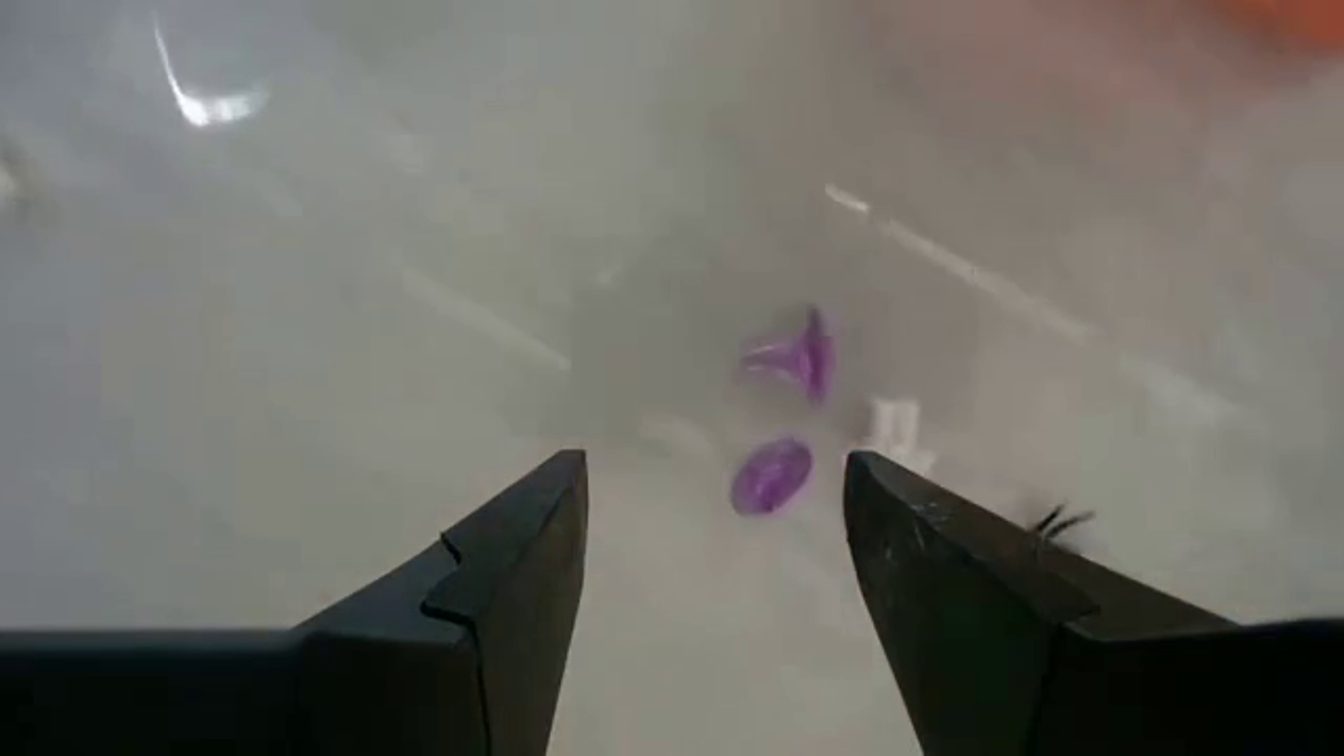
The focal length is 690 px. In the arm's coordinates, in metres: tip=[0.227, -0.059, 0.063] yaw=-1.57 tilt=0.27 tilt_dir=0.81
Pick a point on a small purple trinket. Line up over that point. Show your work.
Small purple trinket: pixel (778, 469)
Spot straight below the gripper: (760, 399)
Gap right in the picture ≈ 0.006 m
Gap up in the picture ≈ -0.019 m
Picture right, in the arm's axes = (cos(yaw), sin(yaw)) = (cos(-1.57), sin(-1.57)) = (0.001, -1.000)
Picture up, in the arm's axes = (-sin(yaw), cos(yaw)) = (1.000, 0.001)
Move = gap right × picture right + gap up × picture up = 0.006 × (0.001, -1.000) + (-0.019) × (1.000, 0.001) = (-0.019, -0.006) m
Target = tip + move = (0.227, -0.059) + (-0.019, -0.006) = (0.208, -0.065) m
Distance to move = √((-0.019)² + (-0.006)²) = 0.01992 m
Lined up before moving (within 0.02 m)? 0.01992 < 0.02, so yes
